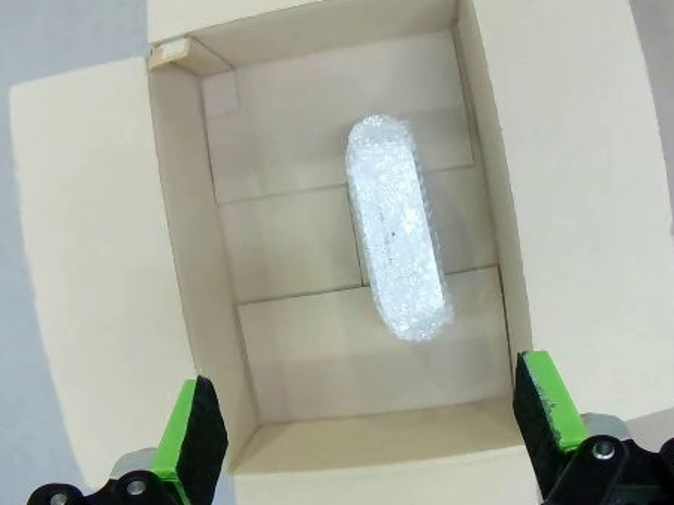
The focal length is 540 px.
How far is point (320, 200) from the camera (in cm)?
48.0
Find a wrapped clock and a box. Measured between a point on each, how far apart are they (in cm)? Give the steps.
Wrapped clock: pixel (395, 226), depth ≈ 39.3 cm
Box: pixel (97, 251), depth ≈ 39.0 cm
Gap in the image plane ≈ 22.8 cm
Depth gap = 39.3 − 39.0 = 0.3 cm
Total distance = √(gap in the image plane² + depth gap²) = √(22.8² + 0.3²) = 22.8 cm
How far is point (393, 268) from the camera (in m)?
0.396
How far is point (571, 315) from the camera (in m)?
0.357
